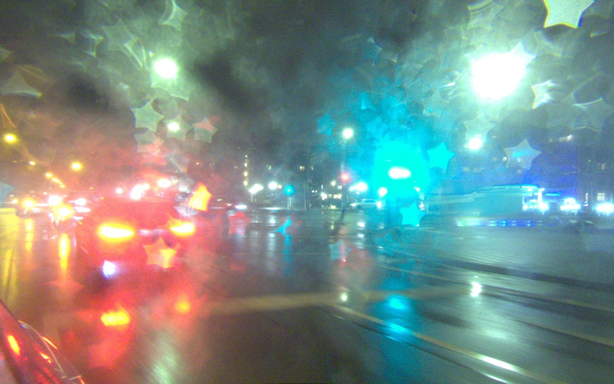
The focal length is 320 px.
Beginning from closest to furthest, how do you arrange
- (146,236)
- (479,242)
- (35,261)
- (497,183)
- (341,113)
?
(341,113)
(146,236)
(35,261)
(479,242)
(497,183)

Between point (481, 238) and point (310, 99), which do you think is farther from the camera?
point (481, 238)

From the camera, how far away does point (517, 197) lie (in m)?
77.8

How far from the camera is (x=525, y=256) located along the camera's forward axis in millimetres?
7896

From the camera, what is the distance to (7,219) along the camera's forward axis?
67.6 feet

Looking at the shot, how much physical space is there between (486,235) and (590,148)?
88572mm

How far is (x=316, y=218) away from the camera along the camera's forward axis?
22.9 meters

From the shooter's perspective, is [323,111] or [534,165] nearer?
[323,111]

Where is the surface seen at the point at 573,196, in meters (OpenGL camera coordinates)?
(66.29, -1.34, -77.88)

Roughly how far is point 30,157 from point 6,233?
75.2m

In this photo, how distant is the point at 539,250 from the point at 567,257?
1023 millimetres

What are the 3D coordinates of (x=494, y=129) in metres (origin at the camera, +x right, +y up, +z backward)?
(46.26, 14.41, -76.67)

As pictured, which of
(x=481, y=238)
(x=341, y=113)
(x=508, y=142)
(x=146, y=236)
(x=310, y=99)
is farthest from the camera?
(x=508, y=142)

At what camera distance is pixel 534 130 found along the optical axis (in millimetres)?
79703

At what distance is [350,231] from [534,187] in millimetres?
71848

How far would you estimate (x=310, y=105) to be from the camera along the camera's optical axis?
7.21 ft

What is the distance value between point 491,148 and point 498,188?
9.57m

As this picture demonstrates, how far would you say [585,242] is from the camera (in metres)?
10.2

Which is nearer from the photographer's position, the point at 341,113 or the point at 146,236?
the point at 341,113

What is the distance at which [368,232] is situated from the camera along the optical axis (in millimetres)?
15394

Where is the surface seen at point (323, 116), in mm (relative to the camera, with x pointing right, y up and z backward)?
(142, 484, -2125)

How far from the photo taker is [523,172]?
78.5 meters

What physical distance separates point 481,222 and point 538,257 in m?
11.2
